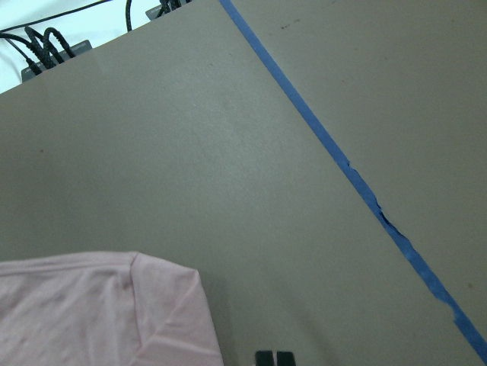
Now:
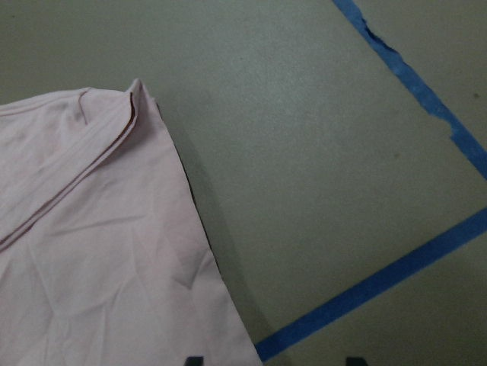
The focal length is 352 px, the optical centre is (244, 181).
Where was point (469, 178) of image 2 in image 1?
[473, 357]
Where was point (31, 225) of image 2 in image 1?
out of view
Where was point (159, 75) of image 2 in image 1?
[201, 243]
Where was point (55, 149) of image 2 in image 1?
[98, 314]
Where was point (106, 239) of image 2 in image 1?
out of view
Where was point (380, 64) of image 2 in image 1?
[395, 250]
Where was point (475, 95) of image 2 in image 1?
[470, 284]
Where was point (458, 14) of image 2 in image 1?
[450, 211]
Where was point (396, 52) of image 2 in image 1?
[406, 240]
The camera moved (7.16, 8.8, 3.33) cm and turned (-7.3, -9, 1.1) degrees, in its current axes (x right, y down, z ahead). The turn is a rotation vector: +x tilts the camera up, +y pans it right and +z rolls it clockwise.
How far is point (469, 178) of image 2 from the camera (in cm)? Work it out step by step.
Same point in image 1: (473, 357)
Lens distortion: small
Corrected for the turn = (473, 357) rotated by (7.3, 9, -1.1) degrees = (548, 317)
Shift in y = 317 − 178 = 139 px
Pixels from centre = 317 − 181 = 136 px
Depth = (focal length × move down − pixels from centre × move ahead) ÷ shift = (352 × 8.8 − 136 × 3.33) ÷ 139 = (3097.6 − 452.88) ÷ 139 = 2644.72 ÷ 139 = 19.0 cm
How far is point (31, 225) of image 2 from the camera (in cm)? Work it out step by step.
Same point in image 1: out of view, so can't triangulate
Depth by eye ≈ 23.9 cm
